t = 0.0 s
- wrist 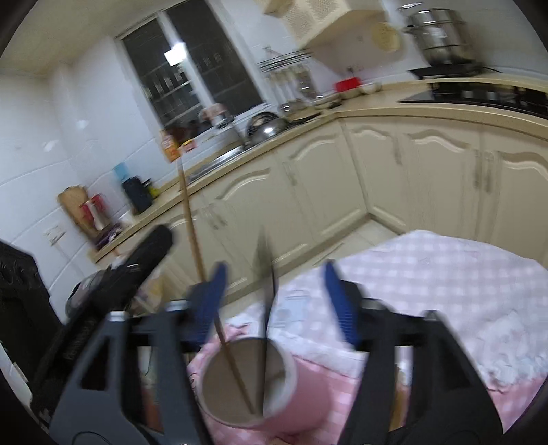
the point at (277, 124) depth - 4 feet
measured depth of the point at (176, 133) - 5 feet
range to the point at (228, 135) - 5 feet
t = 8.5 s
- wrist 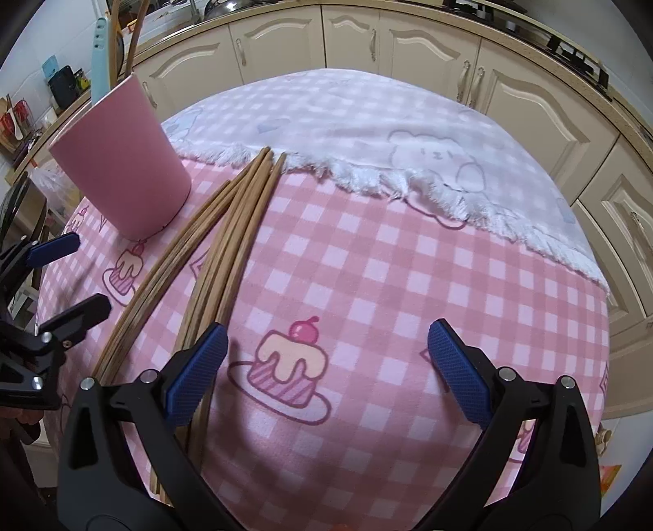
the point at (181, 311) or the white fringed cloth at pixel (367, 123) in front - the point at (181, 311)
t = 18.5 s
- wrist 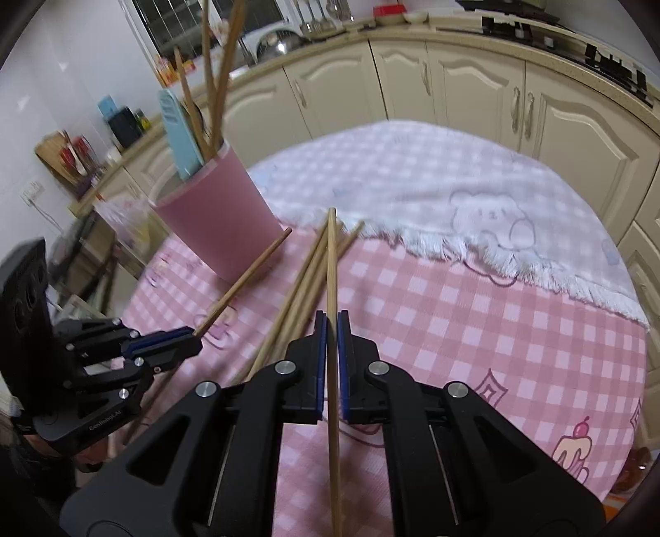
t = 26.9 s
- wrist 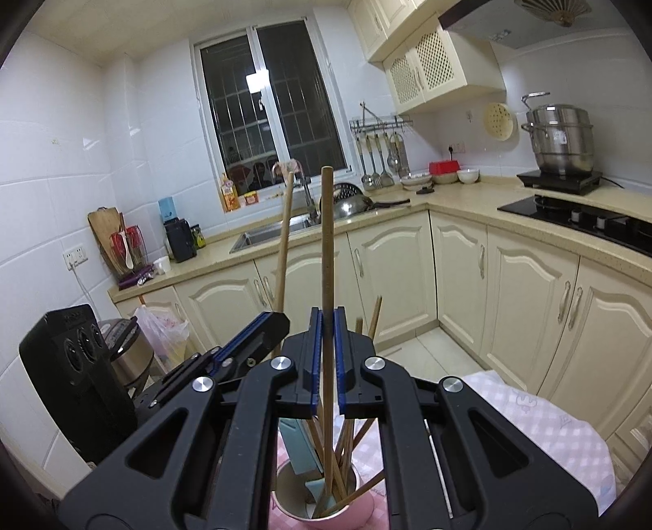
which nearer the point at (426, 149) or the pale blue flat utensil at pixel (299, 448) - the pale blue flat utensil at pixel (299, 448)
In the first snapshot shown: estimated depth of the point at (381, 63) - 4 feet
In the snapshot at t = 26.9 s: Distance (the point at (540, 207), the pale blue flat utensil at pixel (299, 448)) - 3 feet
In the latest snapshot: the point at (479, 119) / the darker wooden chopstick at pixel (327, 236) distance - 5 feet
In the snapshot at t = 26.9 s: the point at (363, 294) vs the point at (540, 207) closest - the point at (540, 207)
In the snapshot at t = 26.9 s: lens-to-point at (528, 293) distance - 2 feet
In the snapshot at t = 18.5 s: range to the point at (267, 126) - 3 feet
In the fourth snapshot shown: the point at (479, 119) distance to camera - 4 feet
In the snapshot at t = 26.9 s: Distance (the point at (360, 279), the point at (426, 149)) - 4 feet
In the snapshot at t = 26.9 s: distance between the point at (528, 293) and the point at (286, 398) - 3 feet
